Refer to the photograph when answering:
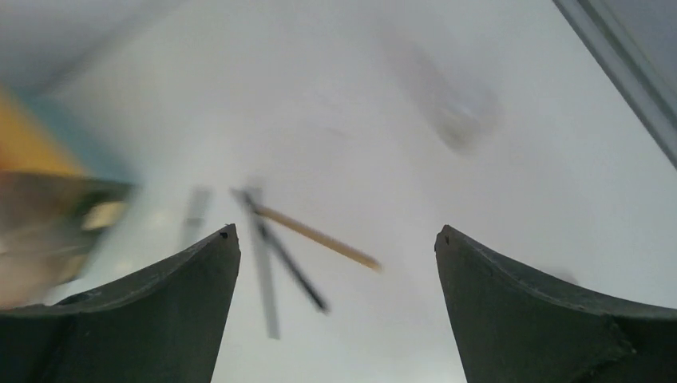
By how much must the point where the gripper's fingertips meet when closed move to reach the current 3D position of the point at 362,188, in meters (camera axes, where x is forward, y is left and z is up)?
(0.231, -0.025, 0.020)

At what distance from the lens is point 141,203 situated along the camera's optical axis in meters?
0.46

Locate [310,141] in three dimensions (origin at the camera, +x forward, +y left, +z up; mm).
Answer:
(403, 36, 59)

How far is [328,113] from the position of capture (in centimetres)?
40.1

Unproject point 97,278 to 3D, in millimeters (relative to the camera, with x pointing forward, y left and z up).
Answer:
(464, 332, -118)

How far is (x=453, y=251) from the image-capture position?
5.02 inches

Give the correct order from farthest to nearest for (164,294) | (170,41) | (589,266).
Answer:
(170,41), (589,266), (164,294)

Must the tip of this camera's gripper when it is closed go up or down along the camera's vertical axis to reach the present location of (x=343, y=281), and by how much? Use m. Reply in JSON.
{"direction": "down", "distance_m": 0.081}

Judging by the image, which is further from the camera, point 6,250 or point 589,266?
point 6,250

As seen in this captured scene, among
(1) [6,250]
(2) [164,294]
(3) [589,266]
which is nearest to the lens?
(2) [164,294]

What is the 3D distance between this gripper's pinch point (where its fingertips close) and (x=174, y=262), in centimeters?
6.8

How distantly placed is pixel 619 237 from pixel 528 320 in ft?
1.04

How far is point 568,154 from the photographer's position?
1.083 feet

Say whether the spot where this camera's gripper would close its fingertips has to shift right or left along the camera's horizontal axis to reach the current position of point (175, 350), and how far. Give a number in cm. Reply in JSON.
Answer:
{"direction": "left", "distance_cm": 4.2}

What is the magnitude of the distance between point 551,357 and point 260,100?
0.41m

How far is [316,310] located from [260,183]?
162 millimetres

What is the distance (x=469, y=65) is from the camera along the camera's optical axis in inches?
14.36

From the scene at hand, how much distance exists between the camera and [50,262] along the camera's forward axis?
0.42 meters

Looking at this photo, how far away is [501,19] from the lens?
36.1 centimetres

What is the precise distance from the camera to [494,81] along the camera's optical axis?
1.167ft

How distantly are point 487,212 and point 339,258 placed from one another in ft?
0.53

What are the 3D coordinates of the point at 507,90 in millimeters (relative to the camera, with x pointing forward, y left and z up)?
(352, -170, 104)

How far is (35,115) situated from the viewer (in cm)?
49.8

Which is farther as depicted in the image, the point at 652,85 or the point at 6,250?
the point at 6,250

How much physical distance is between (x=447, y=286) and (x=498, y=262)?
36 mm

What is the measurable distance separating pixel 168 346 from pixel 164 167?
42.3 cm

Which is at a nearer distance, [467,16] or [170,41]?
[467,16]
